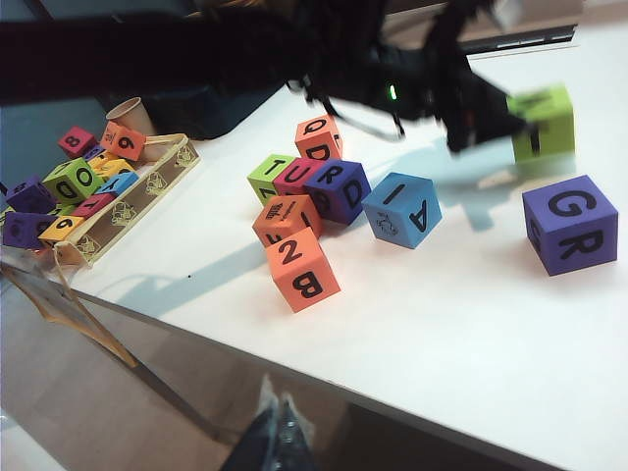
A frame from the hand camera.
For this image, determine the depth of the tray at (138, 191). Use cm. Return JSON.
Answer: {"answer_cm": 70.4}
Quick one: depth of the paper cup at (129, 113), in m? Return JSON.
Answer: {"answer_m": 0.857}
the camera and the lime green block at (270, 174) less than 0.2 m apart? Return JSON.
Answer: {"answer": false}
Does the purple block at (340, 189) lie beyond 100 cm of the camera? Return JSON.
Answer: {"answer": false}
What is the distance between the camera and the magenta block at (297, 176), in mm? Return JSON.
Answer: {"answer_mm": 521}
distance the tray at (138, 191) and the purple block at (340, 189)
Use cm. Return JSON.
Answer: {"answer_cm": 38.3}
